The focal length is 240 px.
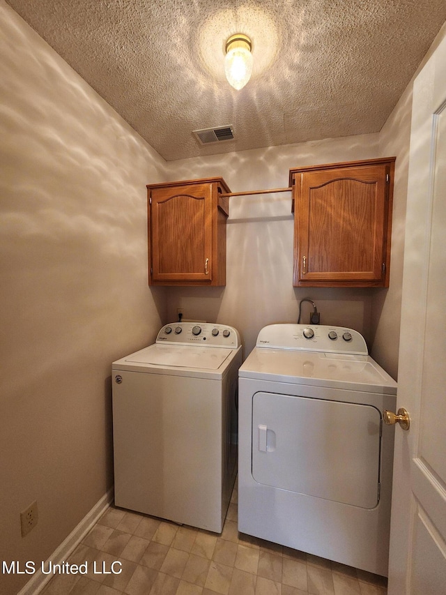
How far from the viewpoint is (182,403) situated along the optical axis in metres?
1.32

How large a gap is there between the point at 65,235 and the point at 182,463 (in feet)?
4.58

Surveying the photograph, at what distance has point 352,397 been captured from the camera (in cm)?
109

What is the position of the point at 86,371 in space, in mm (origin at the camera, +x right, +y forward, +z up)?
(-783, 1346, -422)

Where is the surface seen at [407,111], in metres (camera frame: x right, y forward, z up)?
(1.04, 1.32, 1.04)

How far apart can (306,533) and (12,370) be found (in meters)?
1.58

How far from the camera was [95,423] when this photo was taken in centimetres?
142

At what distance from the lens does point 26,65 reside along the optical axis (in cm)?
103

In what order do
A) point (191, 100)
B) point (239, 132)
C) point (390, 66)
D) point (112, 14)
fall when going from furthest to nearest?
point (239, 132), point (191, 100), point (390, 66), point (112, 14)

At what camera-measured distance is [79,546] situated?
1.27 meters

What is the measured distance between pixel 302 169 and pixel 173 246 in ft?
3.52

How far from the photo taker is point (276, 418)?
1.19 meters

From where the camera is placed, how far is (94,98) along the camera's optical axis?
139cm

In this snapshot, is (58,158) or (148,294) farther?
(148,294)

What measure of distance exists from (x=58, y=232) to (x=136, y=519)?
5.65ft

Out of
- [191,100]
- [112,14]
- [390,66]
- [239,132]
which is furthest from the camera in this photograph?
[239,132]

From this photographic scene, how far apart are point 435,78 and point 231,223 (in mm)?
1497

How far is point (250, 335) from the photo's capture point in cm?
205

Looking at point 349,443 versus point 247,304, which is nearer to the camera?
point 349,443

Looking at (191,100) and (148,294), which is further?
(148,294)

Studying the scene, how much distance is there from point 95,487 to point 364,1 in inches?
108

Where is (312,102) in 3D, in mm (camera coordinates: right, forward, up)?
(561, 1475, 1218)

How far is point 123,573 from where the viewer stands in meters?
1.15
